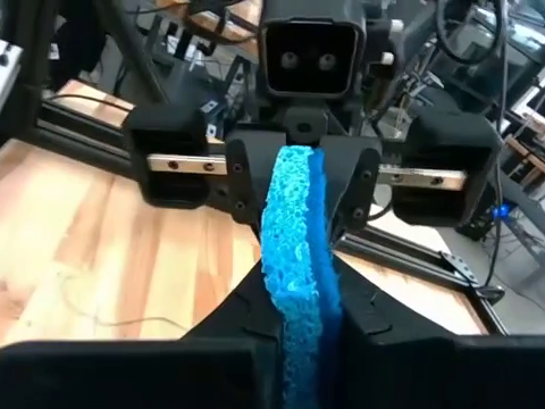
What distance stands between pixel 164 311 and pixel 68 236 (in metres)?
0.12

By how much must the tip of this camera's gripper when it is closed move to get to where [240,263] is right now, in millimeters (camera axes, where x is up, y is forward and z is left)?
(-51, 331, 47)

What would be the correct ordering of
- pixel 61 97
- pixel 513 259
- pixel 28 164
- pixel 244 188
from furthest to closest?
1. pixel 513 259
2. pixel 61 97
3. pixel 28 164
4. pixel 244 188

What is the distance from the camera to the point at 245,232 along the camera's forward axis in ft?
1.60

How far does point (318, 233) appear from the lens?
8.4 centimetres

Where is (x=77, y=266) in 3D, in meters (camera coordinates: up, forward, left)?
(-0.056, 0.332, 0.177)

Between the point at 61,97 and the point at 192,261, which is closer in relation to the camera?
the point at 192,261

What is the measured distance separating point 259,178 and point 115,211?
29.0 centimetres

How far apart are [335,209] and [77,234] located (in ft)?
0.96

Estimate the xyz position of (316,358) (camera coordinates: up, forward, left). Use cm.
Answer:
(-3.0, 7.2, -0.8)

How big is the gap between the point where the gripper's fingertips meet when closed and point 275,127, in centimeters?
9.8

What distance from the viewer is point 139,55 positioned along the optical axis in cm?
37.4

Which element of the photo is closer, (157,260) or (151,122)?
(151,122)

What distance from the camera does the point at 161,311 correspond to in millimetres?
340

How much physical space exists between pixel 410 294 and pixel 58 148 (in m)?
0.53

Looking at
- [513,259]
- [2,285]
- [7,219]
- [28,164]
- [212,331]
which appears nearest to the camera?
[212,331]

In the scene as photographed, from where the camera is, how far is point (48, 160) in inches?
16.21

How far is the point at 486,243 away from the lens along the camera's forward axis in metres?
3.50

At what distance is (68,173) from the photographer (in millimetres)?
412

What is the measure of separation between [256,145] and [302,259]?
0.10 m

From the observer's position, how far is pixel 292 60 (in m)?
0.18

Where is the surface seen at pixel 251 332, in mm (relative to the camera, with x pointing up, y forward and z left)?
(-21, 61, 3)

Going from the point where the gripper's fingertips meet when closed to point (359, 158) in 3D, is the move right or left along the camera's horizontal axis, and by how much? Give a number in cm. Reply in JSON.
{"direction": "right", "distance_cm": 3.1}

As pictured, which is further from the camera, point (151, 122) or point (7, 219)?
point (7, 219)

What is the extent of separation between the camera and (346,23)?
162 mm

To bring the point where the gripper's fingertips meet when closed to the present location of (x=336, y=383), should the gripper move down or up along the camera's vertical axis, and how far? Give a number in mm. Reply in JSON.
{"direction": "down", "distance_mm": 18}

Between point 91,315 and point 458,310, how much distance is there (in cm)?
55.0
